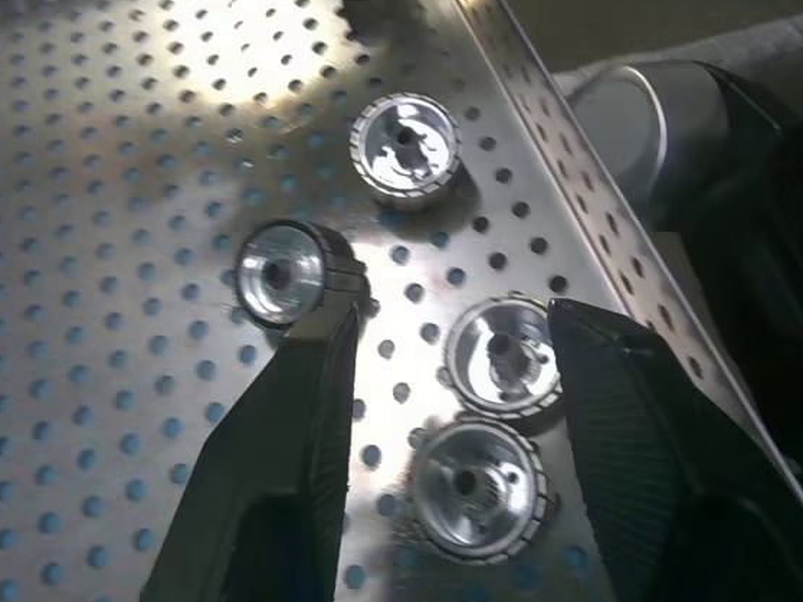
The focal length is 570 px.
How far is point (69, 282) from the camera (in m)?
0.216
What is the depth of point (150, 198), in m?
0.224
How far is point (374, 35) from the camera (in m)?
0.241
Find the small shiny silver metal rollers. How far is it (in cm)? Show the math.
Pixel: (505, 359)
Endpoints: (487, 299), (511, 416)
Span in pixels = sqrt((511 - 487)^2 + (416 - 299)^2) = 119 px
Real span ≈ 3.6 cm
Distance from the camera = focal length * real span / span in pixels = 570 * 3.6 / 119 = 17.2 cm
